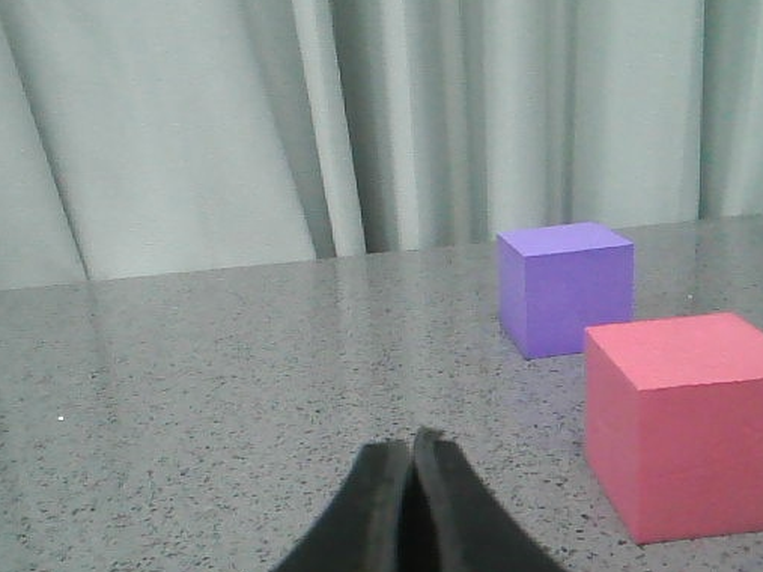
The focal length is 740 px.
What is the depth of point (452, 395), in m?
0.376
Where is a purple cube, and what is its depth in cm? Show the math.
Pixel: (565, 273)
Edges: (500, 293), (632, 286)
Apparent size = sqrt((632 - 500)^2 + (293 - 286)^2) = 132 px
True size ≈ 7.6 cm
Distance from the camera = focal length * true size / apparent size = 740 * 7.6 / 132 = 42.6 cm
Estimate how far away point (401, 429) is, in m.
0.346
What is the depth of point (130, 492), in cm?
31.4
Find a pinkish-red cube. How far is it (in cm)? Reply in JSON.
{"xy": [702, 408], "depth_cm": 23.9}
